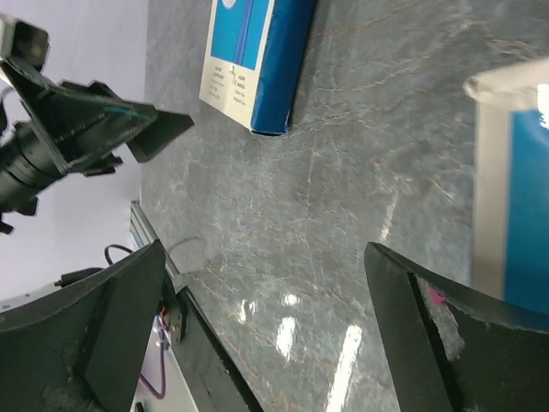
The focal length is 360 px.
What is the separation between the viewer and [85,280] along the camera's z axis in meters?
0.103

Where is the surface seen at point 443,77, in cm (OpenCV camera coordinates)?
(8.1, -6.1, 17.1)

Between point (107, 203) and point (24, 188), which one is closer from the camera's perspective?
point (24, 188)

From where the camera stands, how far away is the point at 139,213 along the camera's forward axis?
2.502 ft

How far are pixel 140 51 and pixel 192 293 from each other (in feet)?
1.686

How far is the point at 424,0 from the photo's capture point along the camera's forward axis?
0.582 feet

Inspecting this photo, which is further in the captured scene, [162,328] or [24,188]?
[162,328]

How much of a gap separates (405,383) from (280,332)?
0.205 metres

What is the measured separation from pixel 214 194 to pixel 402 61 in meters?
0.267

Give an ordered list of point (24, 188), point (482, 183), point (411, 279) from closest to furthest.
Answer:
point (411, 279), point (482, 183), point (24, 188)

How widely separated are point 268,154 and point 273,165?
14 millimetres

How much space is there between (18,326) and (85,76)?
74.3 centimetres

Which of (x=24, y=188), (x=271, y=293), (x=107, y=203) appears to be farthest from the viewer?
(x=107, y=203)

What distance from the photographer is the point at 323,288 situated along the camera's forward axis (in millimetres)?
254

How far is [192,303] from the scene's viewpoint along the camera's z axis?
0.501 m

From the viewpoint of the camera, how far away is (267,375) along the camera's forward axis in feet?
1.073

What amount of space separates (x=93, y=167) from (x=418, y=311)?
0.986 ft

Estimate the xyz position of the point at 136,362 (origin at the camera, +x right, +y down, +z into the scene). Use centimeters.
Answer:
(-4.6, 5.2, 11.9)

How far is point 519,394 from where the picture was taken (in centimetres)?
6.2

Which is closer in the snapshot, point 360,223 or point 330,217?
point 360,223

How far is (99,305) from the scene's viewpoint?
9.3cm

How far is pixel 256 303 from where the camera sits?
338 mm

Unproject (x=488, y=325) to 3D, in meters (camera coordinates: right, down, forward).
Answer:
(0.041, 0.023, 0.069)
